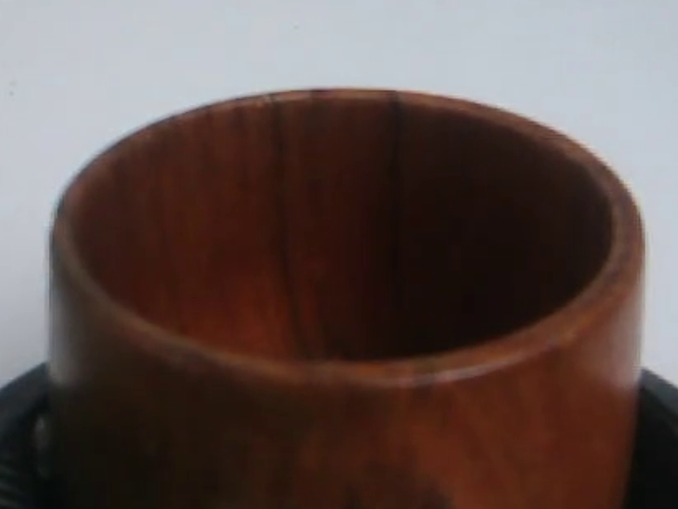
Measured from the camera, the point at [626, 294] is eighty-three millimetres away.
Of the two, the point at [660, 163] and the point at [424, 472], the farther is the point at [660, 163].
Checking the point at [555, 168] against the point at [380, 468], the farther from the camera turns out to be the point at [555, 168].
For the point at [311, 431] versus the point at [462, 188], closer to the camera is the point at [311, 431].
